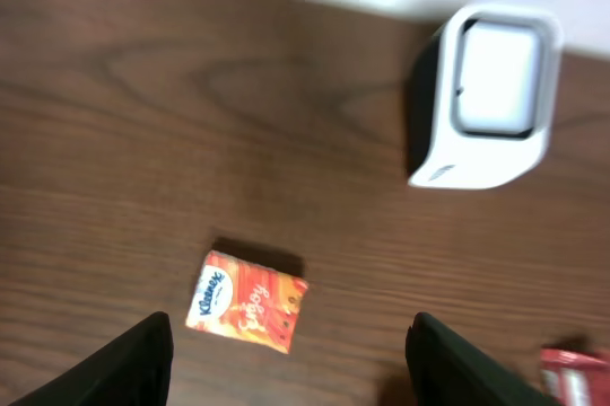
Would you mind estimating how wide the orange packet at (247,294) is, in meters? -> Somewhere near 0.051 meters.
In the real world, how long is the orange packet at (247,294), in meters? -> 0.072 meters.
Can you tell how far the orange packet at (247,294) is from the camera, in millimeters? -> Maybe 250 millimeters.
